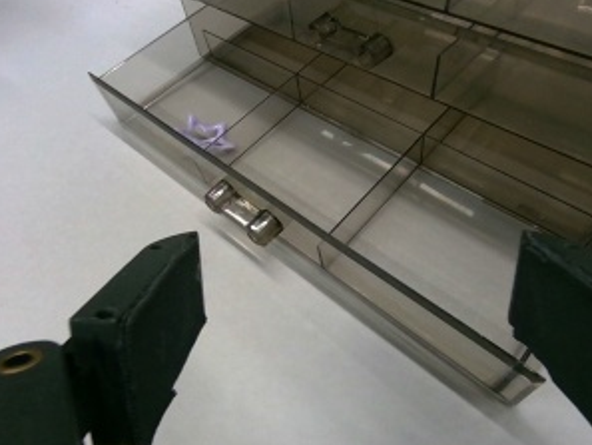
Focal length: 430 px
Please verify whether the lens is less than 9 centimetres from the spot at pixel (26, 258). No.
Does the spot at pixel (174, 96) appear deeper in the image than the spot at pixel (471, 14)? Yes.
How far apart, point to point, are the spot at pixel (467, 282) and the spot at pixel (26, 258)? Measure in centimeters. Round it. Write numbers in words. Eighteen centimetres.
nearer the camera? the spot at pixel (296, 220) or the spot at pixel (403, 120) The spot at pixel (296, 220).
